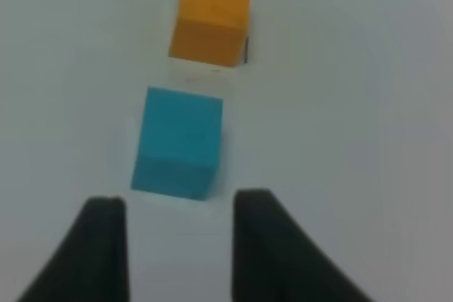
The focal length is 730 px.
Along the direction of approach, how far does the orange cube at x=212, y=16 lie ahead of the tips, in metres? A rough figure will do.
0.28 m
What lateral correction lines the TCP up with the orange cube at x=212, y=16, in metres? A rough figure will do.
Right by 0.04 m
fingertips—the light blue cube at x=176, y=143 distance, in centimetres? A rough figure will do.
24 cm
